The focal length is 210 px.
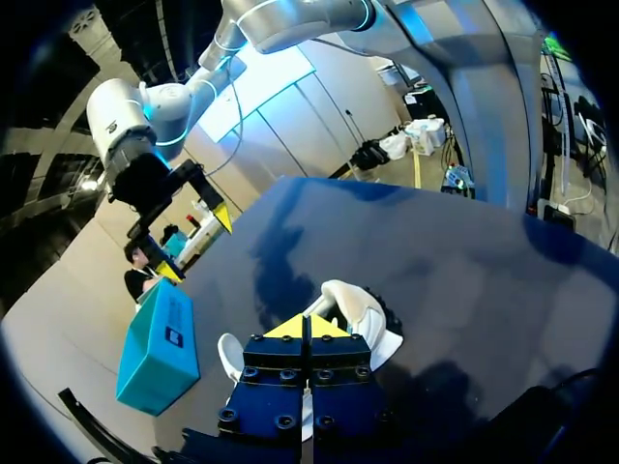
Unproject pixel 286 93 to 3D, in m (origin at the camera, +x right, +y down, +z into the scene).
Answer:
(-0.220, -1.510, 1.758)

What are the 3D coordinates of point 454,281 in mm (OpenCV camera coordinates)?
(198, 61, 221)

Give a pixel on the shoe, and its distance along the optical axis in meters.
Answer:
[366,306], 0.184 meters

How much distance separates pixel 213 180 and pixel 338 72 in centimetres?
191.0

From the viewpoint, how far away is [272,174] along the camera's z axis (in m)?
2.106

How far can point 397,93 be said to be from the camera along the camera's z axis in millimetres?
2026

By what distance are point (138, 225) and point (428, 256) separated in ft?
1.345

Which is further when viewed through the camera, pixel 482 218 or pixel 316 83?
pixel 316 83

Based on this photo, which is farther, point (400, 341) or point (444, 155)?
point (444, 155)

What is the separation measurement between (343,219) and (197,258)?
1753mm

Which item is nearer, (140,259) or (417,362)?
(417,362)

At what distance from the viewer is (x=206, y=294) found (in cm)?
60.6

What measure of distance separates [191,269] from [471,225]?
1.055 metres

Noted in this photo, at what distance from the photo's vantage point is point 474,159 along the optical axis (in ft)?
1.553

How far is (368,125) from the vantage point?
2240 millimetres

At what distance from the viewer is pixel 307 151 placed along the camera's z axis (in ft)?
7.019

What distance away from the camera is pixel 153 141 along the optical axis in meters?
0.217

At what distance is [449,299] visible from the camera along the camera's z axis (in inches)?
8.28
